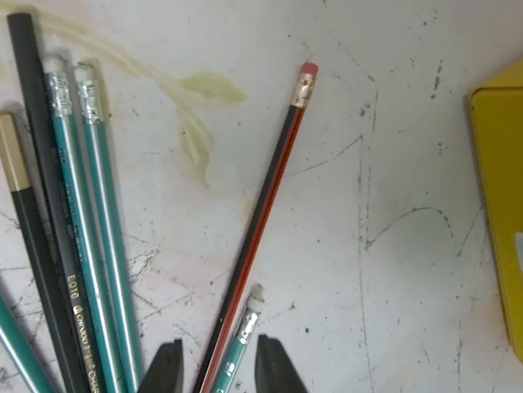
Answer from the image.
Q: how much further does the gripper need to advance to be level with the short teal pencil located at (x=241, y=332)
Reply in plain English.
A: I'd say 5.4 cm.
Q: Where is the short teal pencil located at (x=241, y=332) left-right relative to the gripper fingers, and how far? Reply in plain English.
A: 1.1 cm right or so.
Q: Sideways move to line up with the red-and-black pencil located at (x=270, y=201), please. Reply in plain English.
A: Just about 2.3 cm right.
Q: What is the projected distance from the fingertips to the red-and-black pencil located at (x=270, y=201) along the approach direction? Reply in plain English.
A: Close to 7.5 cm.
